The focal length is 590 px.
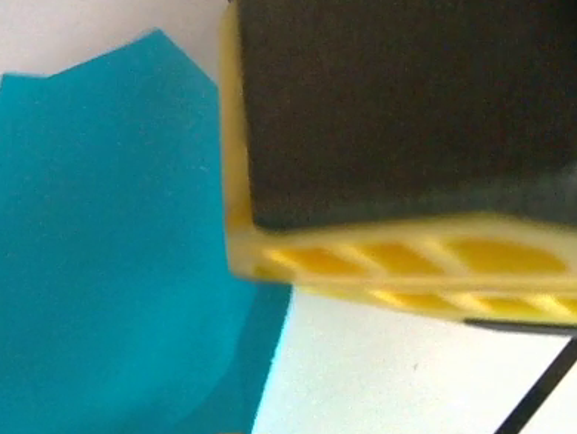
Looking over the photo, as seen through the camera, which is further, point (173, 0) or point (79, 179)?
point (173, 0)

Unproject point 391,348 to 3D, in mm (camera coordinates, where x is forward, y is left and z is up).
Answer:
(140, -24, -31)

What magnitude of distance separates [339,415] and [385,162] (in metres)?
0.09

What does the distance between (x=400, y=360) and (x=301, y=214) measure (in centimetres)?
9.1

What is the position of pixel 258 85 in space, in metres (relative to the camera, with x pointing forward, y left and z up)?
(0.068, 0.004, 0.015)

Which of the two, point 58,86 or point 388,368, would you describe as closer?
point 388,368

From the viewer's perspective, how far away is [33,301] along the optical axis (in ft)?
0.43

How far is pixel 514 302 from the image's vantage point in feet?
0.24

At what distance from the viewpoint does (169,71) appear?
0.17 meters

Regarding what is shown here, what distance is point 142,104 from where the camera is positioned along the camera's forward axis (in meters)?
0.16

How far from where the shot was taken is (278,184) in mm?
61

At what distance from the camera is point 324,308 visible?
5.59 inches

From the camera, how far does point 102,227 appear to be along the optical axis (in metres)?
0.14

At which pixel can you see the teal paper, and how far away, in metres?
[58,298], 0.134 metres

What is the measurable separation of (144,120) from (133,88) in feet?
0.04

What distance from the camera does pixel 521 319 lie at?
0.264 feet

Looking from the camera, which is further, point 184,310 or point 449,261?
point 184,310

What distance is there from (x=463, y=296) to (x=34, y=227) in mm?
108
